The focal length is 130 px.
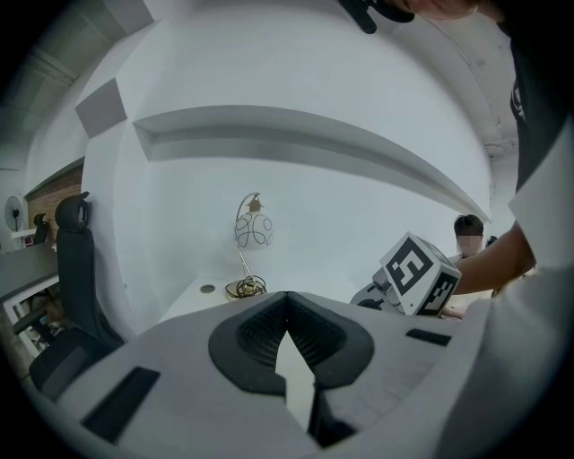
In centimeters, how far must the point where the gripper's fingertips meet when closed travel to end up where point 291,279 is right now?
58.2

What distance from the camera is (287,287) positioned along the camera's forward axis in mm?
628

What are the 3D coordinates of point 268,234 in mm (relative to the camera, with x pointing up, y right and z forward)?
(-22, -54, 411)

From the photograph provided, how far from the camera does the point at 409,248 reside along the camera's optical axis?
0.13 metres

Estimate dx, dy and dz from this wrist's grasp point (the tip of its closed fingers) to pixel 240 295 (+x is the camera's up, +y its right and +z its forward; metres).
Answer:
(-0.207, -0.180, 0.358)

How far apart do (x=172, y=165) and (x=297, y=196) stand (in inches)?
24.02

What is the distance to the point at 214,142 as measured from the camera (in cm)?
50.4

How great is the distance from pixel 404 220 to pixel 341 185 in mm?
520

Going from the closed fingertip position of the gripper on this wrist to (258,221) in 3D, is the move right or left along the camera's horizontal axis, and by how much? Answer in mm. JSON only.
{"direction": "left", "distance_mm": 89}

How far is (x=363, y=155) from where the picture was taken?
1.973 feet

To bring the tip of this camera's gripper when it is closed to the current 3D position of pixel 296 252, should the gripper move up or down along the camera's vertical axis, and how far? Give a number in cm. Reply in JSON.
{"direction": "down", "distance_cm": 6.7}

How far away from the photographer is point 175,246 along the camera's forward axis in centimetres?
54.8

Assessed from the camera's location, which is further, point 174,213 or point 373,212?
point 373,212

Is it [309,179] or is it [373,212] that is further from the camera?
[373,212]

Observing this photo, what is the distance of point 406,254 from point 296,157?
0.56 m

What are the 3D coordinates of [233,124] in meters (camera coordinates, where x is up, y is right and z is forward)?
(0.445, -0.226, 0.479)

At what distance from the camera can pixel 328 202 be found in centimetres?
61.8

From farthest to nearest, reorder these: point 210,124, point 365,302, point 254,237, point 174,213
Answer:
1. point 174,213
2. point 210,124
3. point 254,237
4. point 365,302

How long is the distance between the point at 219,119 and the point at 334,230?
719 millimetres

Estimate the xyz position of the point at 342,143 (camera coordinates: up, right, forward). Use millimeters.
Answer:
(411, 275, 576)

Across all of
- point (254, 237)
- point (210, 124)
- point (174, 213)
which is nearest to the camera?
point (254, 237)

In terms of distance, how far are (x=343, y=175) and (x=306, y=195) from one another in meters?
0.22

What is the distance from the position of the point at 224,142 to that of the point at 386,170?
2.788 ft

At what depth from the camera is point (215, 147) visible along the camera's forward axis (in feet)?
1.67

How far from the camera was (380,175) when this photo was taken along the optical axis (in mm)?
634

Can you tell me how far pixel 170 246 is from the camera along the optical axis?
0.54 metres
